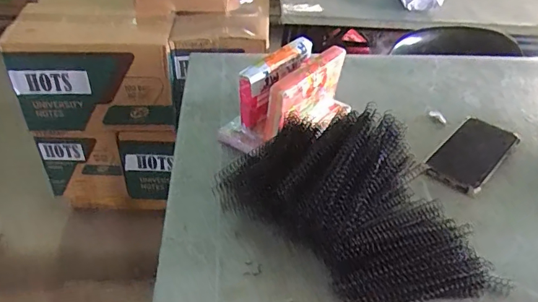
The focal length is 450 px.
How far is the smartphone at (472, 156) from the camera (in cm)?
65.2
